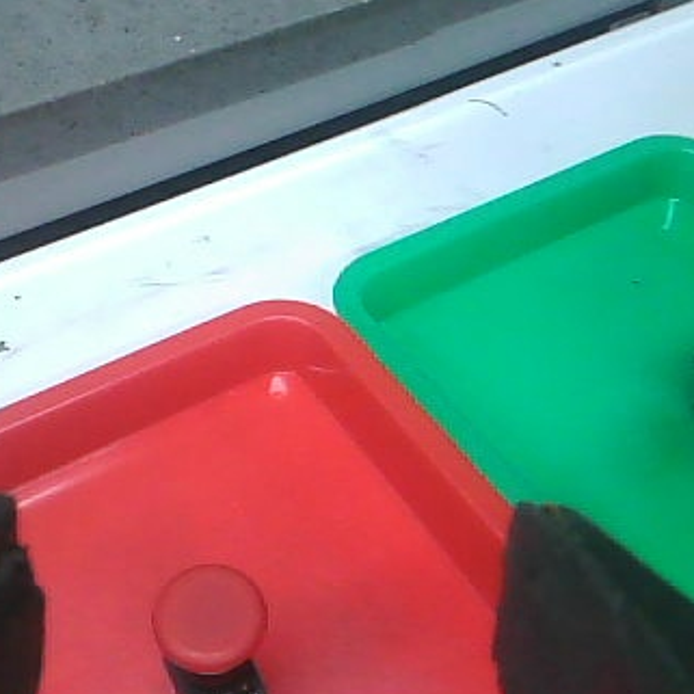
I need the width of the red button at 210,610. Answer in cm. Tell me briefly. Close to 3.7 centimetres.
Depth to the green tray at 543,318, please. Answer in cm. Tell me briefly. Close to 55.5 centimetres.
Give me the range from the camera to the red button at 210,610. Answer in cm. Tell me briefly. Approximately 35.2 centimetres.
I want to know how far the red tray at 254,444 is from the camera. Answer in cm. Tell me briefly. Roughly 49.6 centimetres from the viewpoint.
